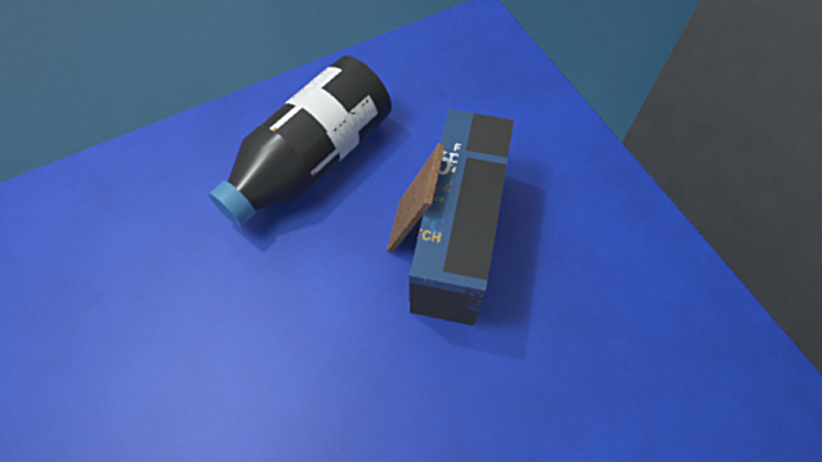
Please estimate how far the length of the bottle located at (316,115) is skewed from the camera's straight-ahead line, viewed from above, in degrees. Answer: About 40 degrees.
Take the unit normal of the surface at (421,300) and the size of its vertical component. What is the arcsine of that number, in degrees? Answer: About 0 degrees.
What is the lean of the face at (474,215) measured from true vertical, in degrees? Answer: About 90 degrees.
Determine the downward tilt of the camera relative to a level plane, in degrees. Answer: About 63 degrees.
